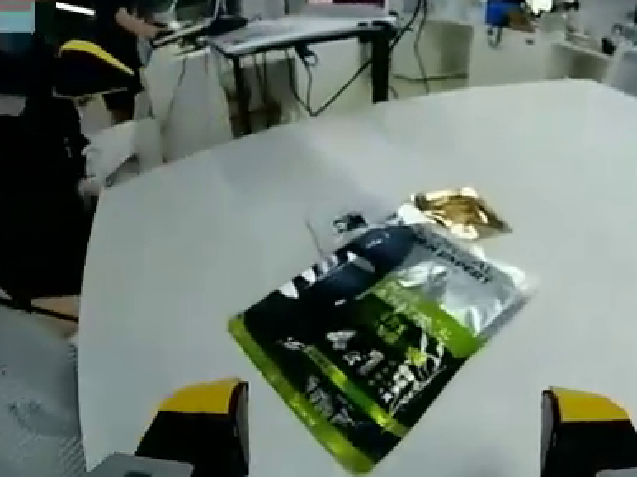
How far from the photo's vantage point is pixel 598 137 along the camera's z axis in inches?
14.85

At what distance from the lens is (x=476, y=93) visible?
55.1 centimetres

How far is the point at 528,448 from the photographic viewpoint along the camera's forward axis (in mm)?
115

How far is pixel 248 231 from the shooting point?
27.9 centimetres

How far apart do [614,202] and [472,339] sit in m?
0.236

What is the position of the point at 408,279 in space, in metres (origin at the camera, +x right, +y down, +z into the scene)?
(0.056, 0.026, 0.213)

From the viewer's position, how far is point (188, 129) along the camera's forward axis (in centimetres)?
159.9

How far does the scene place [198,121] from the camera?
1591mm

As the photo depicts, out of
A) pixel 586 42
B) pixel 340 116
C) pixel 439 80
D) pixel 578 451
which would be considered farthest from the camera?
pixel 439 80

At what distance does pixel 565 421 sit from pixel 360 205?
0.777 ft

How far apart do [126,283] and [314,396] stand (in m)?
0.179

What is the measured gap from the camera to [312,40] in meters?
0.442

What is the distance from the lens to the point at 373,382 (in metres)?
0.162

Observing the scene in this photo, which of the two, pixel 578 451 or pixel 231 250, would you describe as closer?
pixel 578 451

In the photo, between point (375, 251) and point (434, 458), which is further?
point (375, 251)

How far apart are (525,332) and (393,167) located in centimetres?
21.7

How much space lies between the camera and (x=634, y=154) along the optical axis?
1.085 ft

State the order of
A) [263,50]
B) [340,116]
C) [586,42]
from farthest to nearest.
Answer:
[586,42], [340,116], [263,50]

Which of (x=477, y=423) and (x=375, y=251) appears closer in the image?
(x=477, y=423)

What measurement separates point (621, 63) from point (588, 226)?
1.526m

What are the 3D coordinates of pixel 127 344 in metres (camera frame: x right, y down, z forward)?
(-0.129, 0.068, 0.199)

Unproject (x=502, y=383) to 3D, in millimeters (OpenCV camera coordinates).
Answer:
(88, 74, 146)

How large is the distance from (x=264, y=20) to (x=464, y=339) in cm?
76.1
